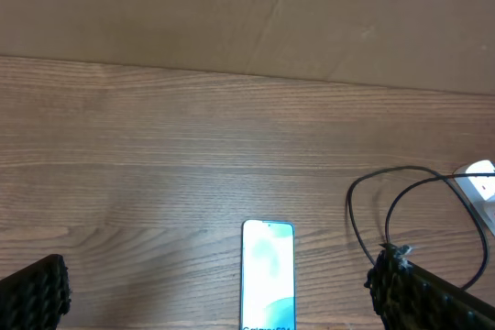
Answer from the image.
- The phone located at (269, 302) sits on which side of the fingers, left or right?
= right
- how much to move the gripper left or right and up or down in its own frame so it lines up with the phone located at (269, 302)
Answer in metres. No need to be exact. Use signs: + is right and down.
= (0.08, 0.27)
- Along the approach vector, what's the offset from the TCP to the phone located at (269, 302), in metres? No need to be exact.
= 0.21
